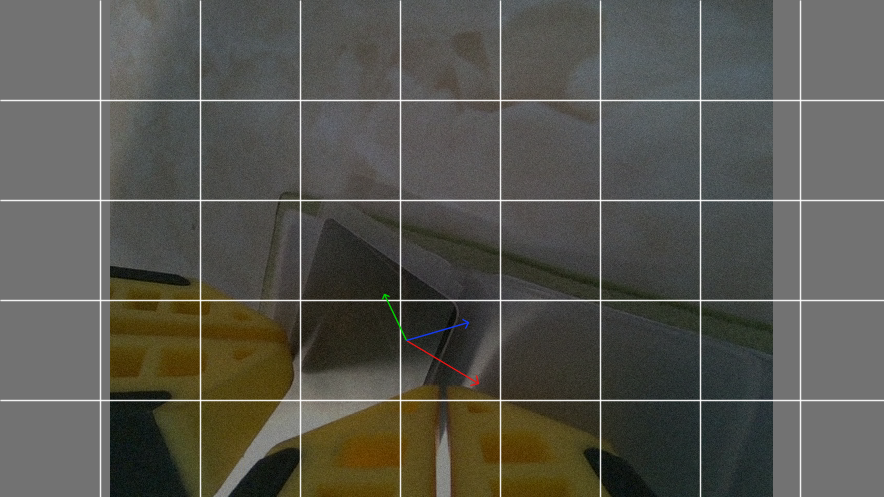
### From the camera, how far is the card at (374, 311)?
Around 12.3 cm

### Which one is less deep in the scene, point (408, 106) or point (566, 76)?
Point (566, 76)

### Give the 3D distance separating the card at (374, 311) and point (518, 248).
Around 4.9 cm

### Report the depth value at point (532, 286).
Around 9.8 cm

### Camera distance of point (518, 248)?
Around 10.1 cm

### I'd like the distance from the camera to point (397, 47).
Around 12.0 cm

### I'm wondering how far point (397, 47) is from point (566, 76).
Around 5.3 cm

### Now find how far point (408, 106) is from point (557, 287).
Around 6.7 cm

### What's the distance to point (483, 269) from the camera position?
Around 10.5 cm

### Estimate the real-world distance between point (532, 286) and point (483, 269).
Around 1.4 cm

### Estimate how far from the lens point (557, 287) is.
Around 9.5 cm

